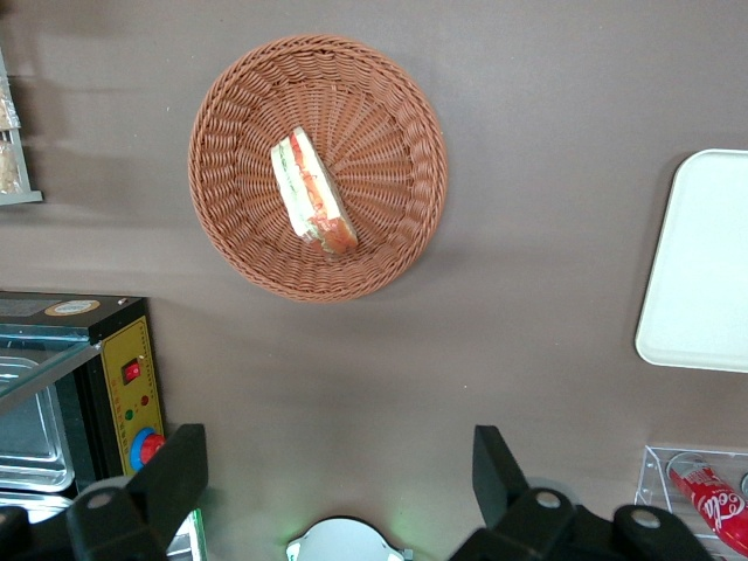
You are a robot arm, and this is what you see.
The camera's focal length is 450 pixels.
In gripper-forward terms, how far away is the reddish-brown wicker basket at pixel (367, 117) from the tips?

39.9cm.

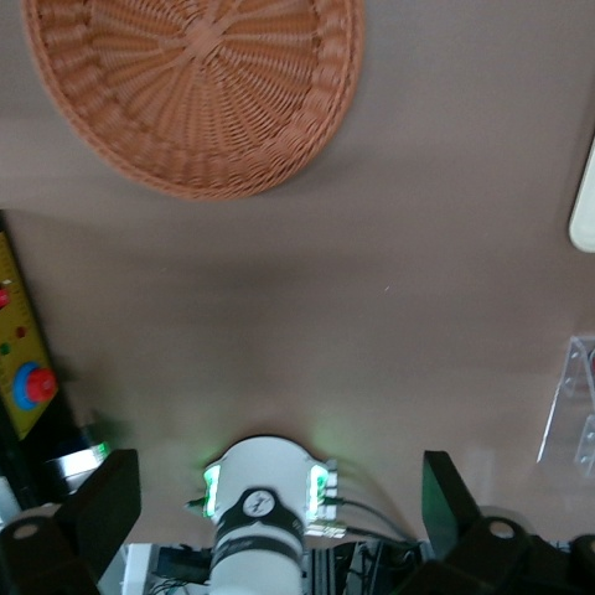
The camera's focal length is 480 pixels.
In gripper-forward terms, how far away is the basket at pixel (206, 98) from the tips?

36.1cm.

